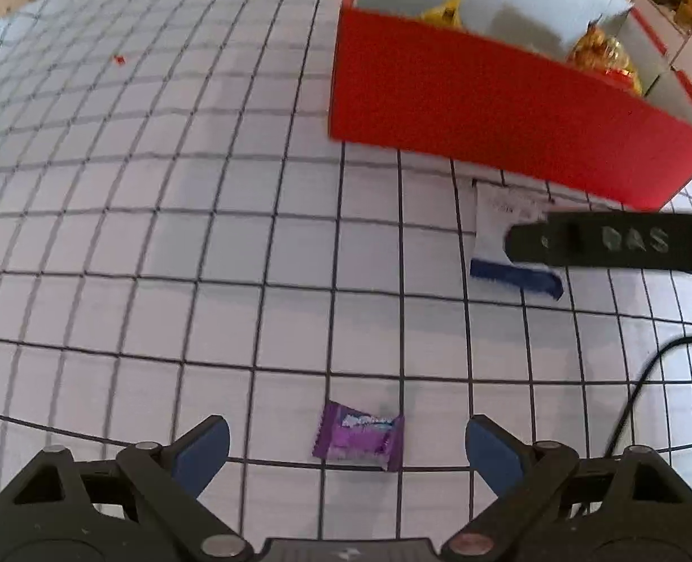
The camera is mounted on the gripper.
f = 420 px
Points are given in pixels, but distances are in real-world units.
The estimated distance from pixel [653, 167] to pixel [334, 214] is 237 millimeters.
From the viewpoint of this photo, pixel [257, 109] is 295 millimeters away.
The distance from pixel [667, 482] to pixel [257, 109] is 318 millimeters.
